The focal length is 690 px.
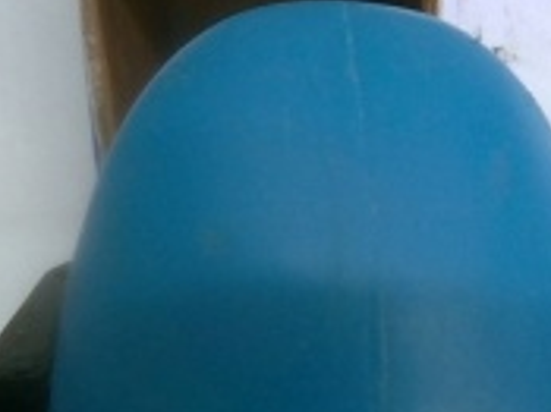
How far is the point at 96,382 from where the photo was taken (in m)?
0.07

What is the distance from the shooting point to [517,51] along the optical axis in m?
0.36

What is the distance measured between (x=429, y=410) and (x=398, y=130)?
3.0cm

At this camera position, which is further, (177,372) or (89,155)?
(89,155)

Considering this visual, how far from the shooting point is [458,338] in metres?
0.07

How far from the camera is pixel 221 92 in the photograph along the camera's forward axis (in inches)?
3.14

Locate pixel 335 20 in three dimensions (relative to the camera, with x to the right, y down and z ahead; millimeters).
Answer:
(7, -23, 87)

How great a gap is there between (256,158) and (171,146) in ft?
0.04

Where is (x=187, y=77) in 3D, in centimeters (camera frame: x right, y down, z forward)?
(-1.1, -1.5, 8.4)

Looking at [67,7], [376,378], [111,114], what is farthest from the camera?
[67,7]

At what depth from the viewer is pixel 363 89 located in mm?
78

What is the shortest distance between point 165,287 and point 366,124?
0.091ft

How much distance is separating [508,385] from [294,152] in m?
0.03

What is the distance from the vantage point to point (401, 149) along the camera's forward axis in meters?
0.07

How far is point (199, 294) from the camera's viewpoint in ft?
0.22

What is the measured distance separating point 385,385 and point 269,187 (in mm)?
23

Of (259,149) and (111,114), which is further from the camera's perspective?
(111,114)

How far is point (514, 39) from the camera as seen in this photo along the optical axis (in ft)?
1.19

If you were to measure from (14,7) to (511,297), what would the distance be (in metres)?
0.35

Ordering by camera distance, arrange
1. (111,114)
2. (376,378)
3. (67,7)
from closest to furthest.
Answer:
(376,378) < (111,114) < (67,7)

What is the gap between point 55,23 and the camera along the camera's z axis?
359mm

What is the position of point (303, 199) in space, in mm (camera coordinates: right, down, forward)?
(3, -1, 70)

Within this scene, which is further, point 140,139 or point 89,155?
point 89,155
